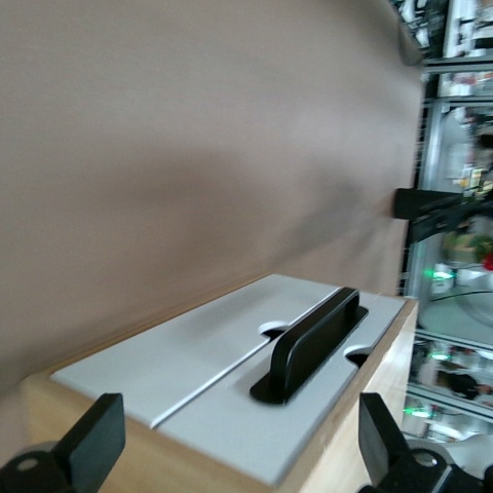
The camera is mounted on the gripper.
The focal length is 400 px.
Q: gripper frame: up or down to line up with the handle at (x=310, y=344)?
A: Down
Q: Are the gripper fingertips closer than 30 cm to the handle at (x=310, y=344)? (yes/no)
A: Yes
